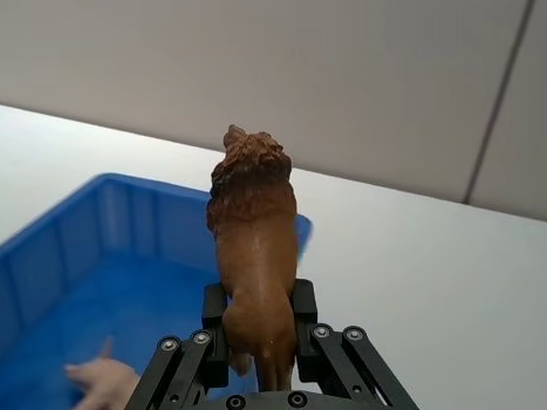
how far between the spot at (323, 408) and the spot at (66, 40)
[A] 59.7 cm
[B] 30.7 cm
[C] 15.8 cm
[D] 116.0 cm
A

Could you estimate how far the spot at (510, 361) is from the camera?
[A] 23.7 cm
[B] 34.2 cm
B

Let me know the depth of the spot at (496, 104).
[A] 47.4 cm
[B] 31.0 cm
A

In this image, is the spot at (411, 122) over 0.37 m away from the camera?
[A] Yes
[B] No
A

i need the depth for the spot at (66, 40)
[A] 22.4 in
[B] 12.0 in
A

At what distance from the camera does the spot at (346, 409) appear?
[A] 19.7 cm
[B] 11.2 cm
B

